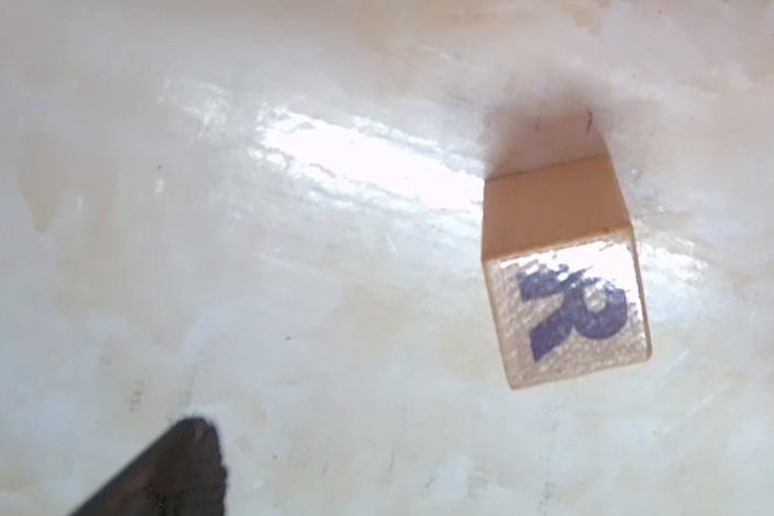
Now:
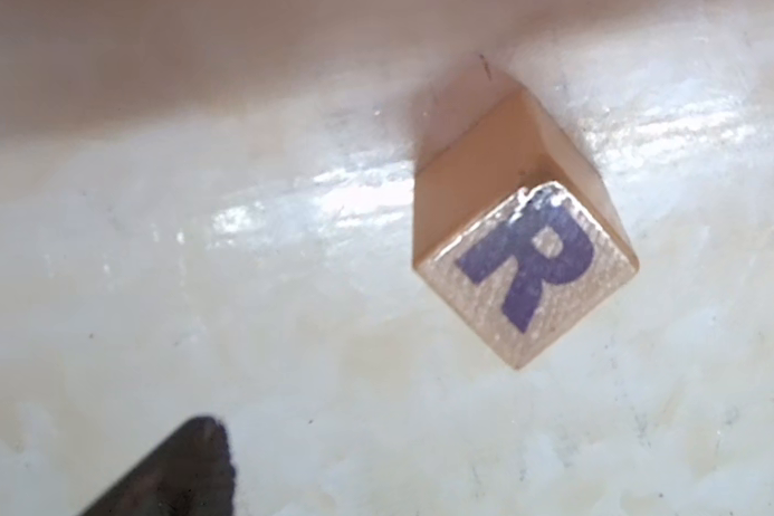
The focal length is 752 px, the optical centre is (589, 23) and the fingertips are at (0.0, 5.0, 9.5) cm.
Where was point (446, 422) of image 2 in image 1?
[393, 401]
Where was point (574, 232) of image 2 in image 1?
[619, 300]
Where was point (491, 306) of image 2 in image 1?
[524, 325]
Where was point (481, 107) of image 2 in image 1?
[570, 154]
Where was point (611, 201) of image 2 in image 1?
[634, 287]
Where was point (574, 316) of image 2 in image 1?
[581, 370]
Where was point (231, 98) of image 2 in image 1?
[384, 38]
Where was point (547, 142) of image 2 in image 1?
[627, 215]
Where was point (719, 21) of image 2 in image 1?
out of view
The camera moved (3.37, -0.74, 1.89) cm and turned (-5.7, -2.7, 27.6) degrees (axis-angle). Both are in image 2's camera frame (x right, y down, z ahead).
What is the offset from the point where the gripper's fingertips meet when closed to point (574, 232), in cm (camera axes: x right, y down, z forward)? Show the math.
Match in image 1: (619, 300)
Lens distortion: small
Without the rotation = (619, 300) rotated by (5.7, 2.7, -27.6) degrees = (757, 170)
Shift in x = 757 - 574 = 183 px
Pixels from centre = 757 - 589 = 168 px
Depth = (focal length * move right - pixels from centre * move ahead) / shift = (752 * 3.37 - 168 * 1.89) / 183 = (2534.24 - 317.52) / 183 = 2216.72 / 183 = 12.1 cm
Right of the camera ~ -0.2 cm
Down from the camera ~ 3.2 cm
Offset = (right, down, depth) - fingertips = (-0.2, 3.2, 12.1) - (0.0, 5.0, 9.5) = (-0.2, -1.8, 2.6) cm
Between the fingers? no
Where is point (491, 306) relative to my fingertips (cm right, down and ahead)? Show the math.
Match in image 1: (524, 325)
Lens distortion: small
Without the rotation = (524, 325) rotated by (5.7, 2.7, -27.6) degrees = (685, 232)
Shift in x = 685 - 491 = 194 px
Pixels from centre = 685 - 589 = 96 px
Depth = (focal length * move right - pixels from centre * move ahead) / shift = (752 * 3.37 - 96 * 1.89) / 194 = (2534.24 - 181.44) / 194 = 2352.8 / 194 = 12.1 cm
Right of the camera ~ -1.6 cm
Down from the camera ~ 4.3 cm
Offset = (right, down, depth) - fingertips = (-1.6, 4.3, 12.1) - (0.0, 5.0, 9.5) = (-1.6, -0.7, 2.6) cm
Between the fingers? no
